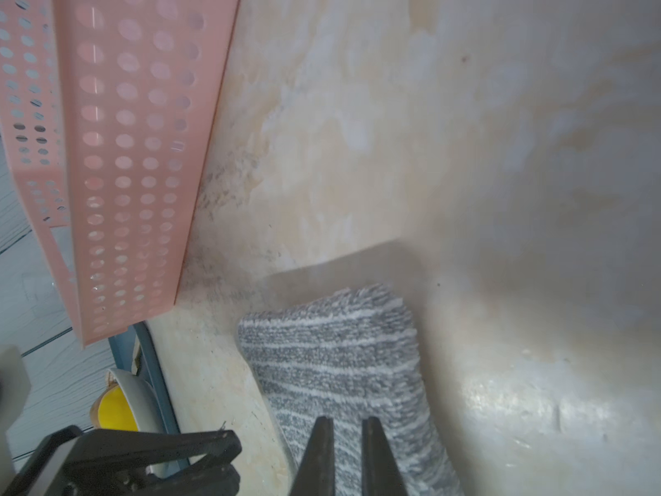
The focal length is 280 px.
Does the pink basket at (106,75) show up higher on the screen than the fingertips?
Yes.
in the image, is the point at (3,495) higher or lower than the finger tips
In the image, the point at (3,495) appears lower than the finger tips.
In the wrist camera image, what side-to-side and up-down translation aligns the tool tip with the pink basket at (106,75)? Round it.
Jog 13 centimeters to the left and 10 centimeters up.
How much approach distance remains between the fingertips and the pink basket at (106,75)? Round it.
Close to 10 centimeters.
